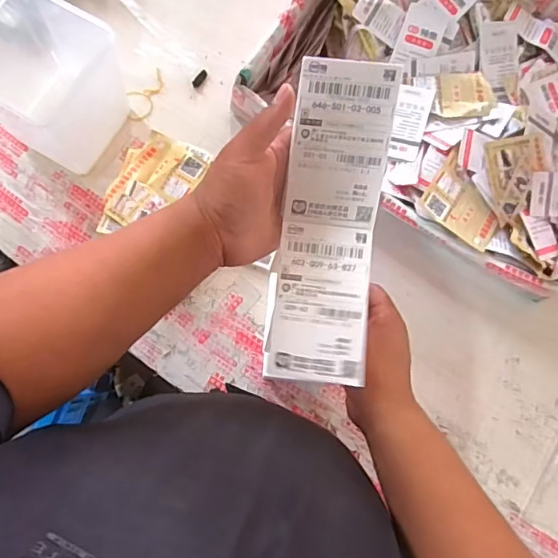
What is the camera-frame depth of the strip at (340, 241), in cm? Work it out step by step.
Opposite edges: (350, 59), (309, 382)
Physical size parallel to the image plane ≈ 26.6 cm
Size in pixels = sqrt((350 - 309)^2 + (382 - 59)^2) = 326 px
Focal length ≈ 490 px
Distance from the camera = focal length * physical size / size in pixels = 490 * 26.6 / 326 = 40.0 cm
